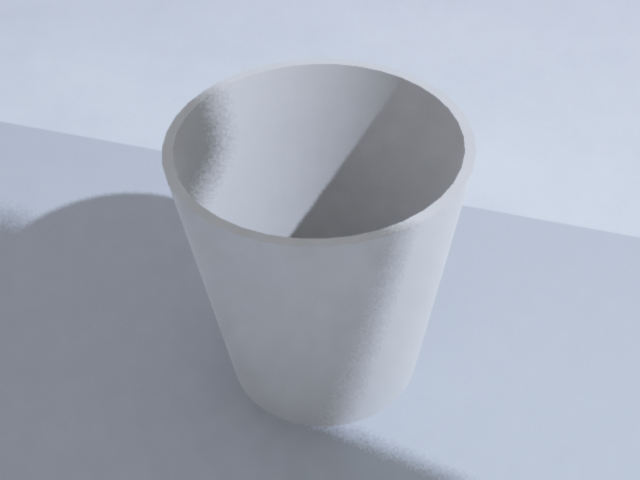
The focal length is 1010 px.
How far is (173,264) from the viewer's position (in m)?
0.374

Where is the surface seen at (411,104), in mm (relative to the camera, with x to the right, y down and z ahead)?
(28, -41, 306)

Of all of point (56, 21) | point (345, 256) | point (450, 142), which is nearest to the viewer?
point (345, 256)

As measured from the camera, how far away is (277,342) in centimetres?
28.5

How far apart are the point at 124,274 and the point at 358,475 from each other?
12.2 centimetres

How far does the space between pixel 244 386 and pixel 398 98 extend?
104mm

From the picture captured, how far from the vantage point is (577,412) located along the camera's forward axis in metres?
0.319

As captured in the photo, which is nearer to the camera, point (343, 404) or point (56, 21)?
point (343, 404)

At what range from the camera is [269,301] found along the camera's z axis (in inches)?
10.63

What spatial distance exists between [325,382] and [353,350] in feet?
0.056

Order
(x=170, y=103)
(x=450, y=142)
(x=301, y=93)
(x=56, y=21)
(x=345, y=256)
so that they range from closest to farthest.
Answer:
(x=345, y=256), (x=450, y=142), (x=301, y=93), (x=170, y=103), (x=56, y=21)

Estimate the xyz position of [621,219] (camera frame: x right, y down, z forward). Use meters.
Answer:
(0.116, -0.008, 0.388)

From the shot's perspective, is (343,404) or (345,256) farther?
(343,404)

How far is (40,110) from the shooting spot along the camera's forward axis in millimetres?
452

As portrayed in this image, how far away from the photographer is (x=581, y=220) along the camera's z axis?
388 mm

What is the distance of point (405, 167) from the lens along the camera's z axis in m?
0.318

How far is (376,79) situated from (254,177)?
5.1cm

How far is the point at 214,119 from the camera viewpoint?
0.998ft

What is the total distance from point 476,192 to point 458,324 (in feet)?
0.242

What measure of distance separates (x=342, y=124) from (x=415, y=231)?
0.249 ft

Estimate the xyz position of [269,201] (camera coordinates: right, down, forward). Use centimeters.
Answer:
(-1.7, -1.3, 33.3)

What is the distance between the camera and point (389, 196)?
328mm

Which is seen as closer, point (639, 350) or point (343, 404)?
point (343, 404)
